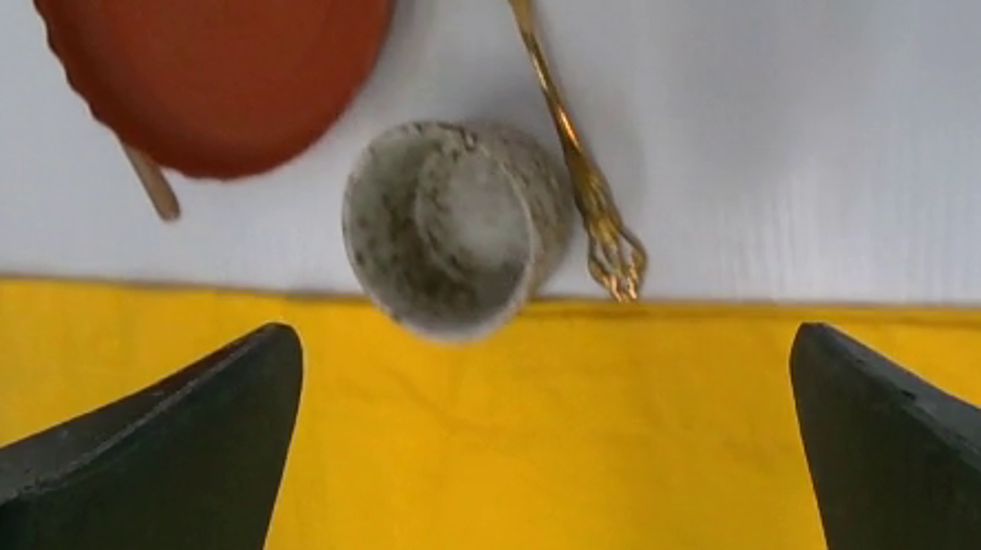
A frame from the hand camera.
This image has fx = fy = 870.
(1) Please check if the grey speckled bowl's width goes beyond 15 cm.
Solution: nope
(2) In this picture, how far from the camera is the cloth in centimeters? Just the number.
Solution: 33
